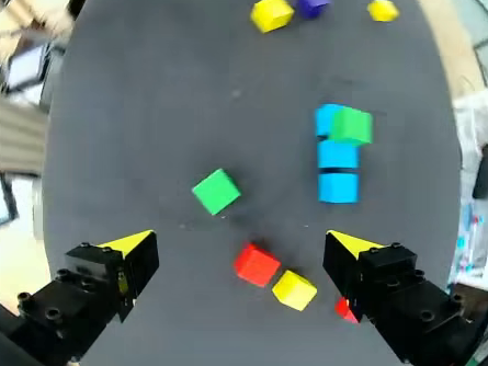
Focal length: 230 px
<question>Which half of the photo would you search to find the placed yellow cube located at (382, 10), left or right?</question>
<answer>Right.</answer>
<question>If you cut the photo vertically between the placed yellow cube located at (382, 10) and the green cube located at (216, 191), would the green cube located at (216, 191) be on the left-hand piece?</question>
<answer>Yes.</answer>
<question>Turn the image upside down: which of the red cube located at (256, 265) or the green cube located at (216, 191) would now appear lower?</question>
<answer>The green cube.</answer>
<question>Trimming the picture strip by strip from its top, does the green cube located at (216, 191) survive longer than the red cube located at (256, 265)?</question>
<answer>No.</answer>
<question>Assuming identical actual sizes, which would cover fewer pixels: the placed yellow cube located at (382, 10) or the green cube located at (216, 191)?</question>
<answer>The placed yellow cube.</answer>
